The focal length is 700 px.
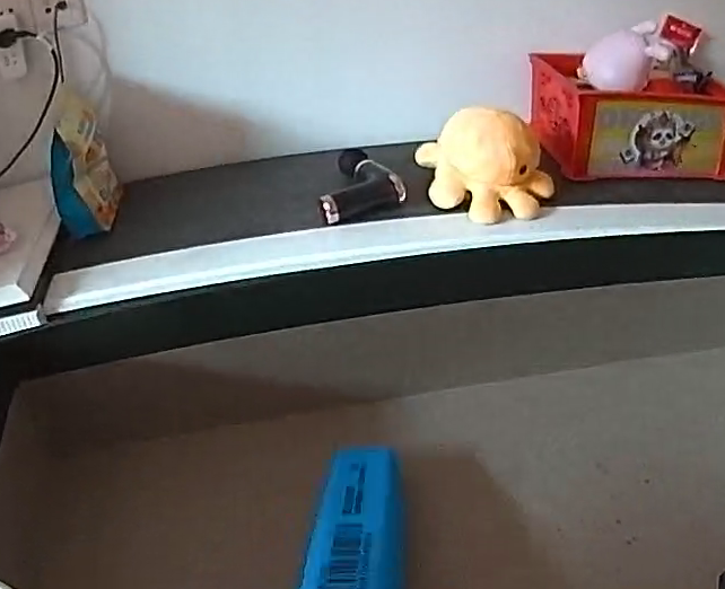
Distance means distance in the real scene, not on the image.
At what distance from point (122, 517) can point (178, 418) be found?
0.037 metres

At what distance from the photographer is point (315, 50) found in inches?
43.08

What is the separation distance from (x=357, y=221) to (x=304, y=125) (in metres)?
0.301

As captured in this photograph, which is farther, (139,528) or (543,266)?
(543,266)

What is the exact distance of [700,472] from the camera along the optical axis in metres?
0.199

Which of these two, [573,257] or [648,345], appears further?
[648,345]

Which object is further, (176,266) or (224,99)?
(224,99)

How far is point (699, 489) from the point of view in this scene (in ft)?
0.634

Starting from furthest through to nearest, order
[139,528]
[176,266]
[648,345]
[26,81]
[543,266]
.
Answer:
[26,81], [176,266], [648,345], [543,266], [139,528]

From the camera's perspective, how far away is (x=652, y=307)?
0.750 feet

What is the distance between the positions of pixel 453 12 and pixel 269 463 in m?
1.043

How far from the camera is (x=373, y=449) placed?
199 mm

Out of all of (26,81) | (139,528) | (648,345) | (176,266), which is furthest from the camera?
(26,81)

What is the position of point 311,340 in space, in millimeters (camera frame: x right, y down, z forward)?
(-16, 14, 212)

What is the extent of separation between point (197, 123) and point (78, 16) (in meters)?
0.277

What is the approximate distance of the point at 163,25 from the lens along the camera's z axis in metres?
1.028

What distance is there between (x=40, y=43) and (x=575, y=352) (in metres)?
1.045

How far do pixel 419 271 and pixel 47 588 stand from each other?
0.469ft

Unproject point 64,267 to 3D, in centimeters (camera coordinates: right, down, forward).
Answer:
(-41.8, -5.3, 92.9)

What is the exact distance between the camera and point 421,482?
0.201 metres

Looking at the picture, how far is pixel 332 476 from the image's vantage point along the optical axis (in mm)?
190

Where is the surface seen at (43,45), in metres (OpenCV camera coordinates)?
(-0.495, -0.426, 0.988)

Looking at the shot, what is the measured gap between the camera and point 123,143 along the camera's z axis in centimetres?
112.1
